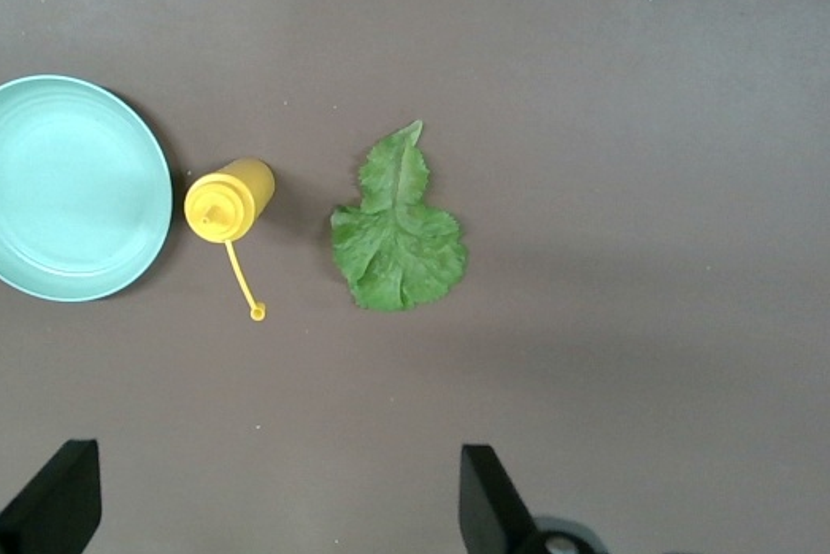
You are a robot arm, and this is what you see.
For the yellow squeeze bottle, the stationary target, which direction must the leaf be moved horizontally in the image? Left
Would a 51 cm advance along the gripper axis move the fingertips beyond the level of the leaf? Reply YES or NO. YES
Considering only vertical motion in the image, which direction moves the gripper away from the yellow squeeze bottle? Down
